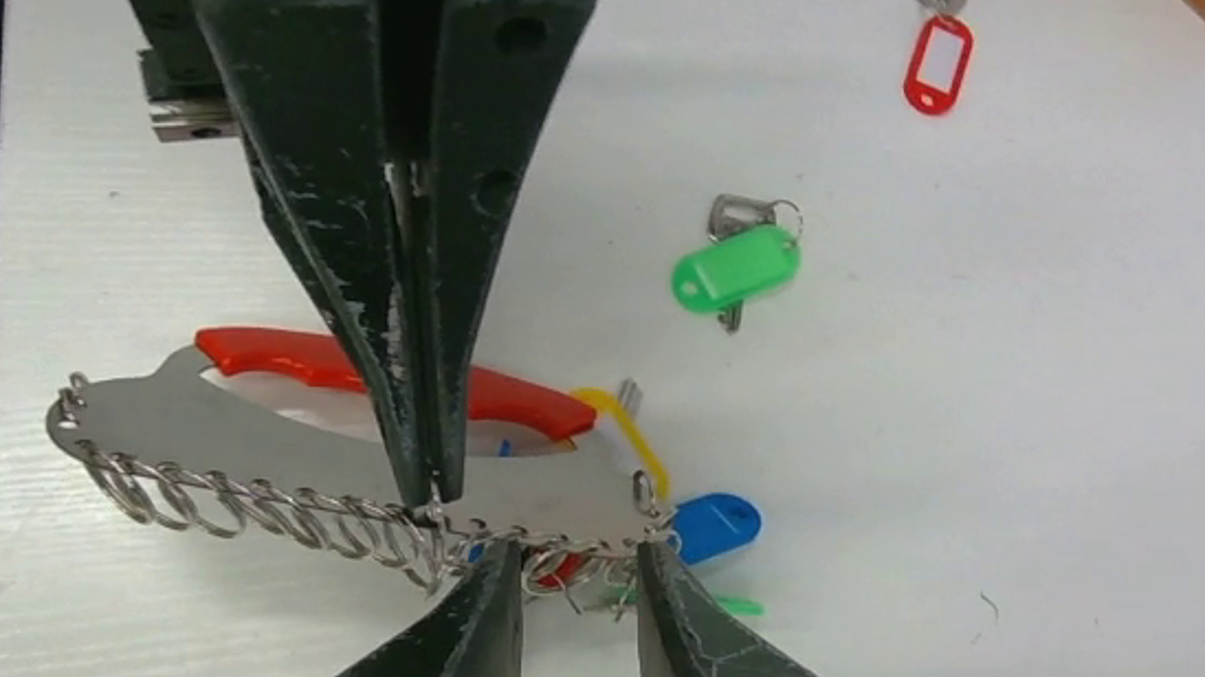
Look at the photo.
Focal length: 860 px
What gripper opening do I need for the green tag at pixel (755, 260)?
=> 2.2 cm
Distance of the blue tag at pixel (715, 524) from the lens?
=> 25.9 cm
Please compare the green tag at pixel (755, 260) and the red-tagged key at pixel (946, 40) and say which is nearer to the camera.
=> The green tag
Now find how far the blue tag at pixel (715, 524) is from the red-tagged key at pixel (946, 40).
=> 23.7 cm
